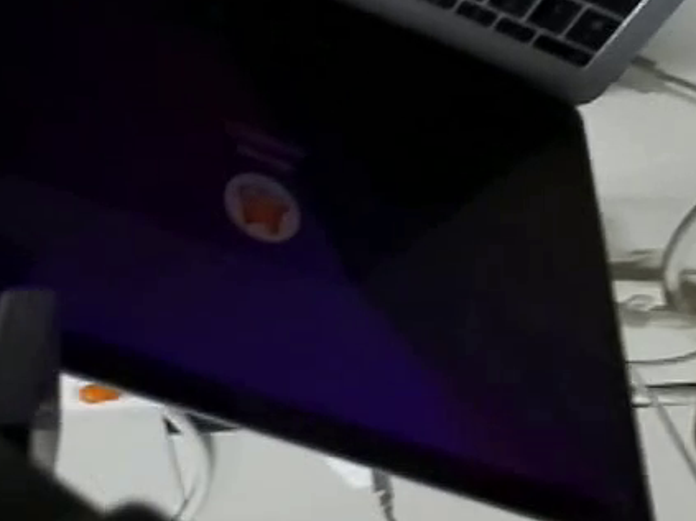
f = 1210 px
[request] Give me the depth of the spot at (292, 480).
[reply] 29.8 in
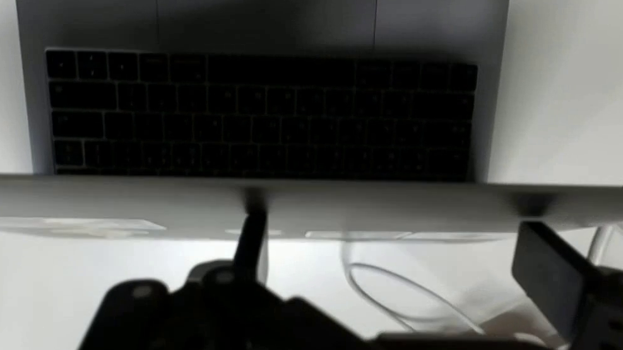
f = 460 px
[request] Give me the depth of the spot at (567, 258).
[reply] 5.1 in
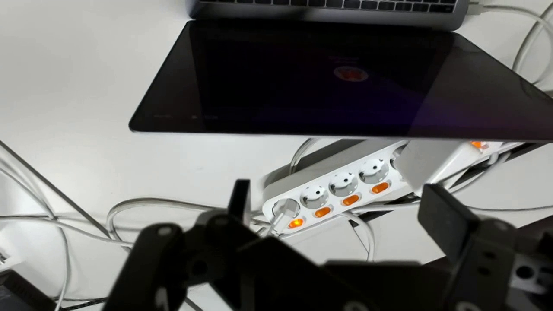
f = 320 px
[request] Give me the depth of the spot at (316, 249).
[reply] 21.7 in
